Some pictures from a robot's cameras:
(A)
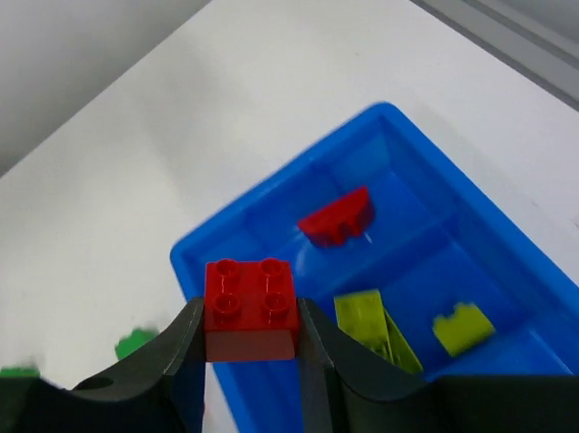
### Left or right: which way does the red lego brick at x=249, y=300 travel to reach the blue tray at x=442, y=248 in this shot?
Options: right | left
right

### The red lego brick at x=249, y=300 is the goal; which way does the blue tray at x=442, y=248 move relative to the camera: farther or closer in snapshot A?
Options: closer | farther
closer

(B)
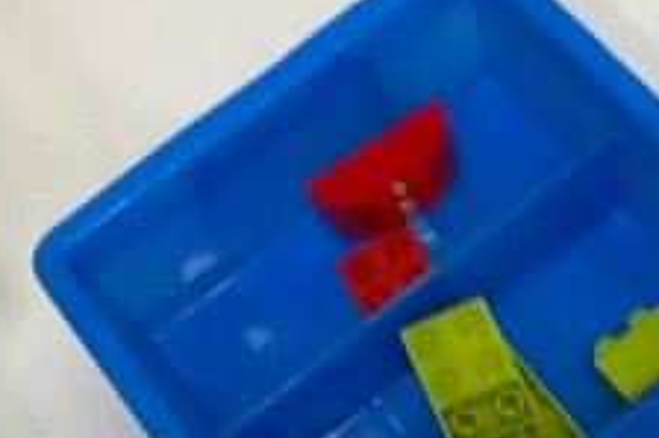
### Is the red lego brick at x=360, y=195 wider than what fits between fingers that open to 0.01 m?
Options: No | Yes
Yes

